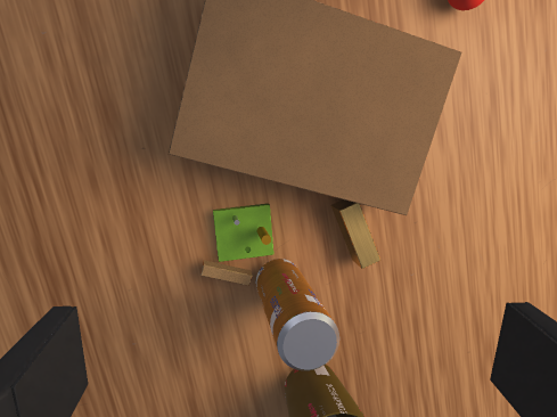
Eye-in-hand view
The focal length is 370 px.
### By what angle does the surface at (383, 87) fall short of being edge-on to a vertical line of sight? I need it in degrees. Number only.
90

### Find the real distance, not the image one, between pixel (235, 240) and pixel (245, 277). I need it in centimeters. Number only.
4.2

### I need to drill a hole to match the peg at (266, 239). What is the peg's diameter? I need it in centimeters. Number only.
1.0

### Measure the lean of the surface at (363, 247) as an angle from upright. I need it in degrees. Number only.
90

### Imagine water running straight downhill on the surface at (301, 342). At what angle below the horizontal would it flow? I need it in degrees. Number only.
0

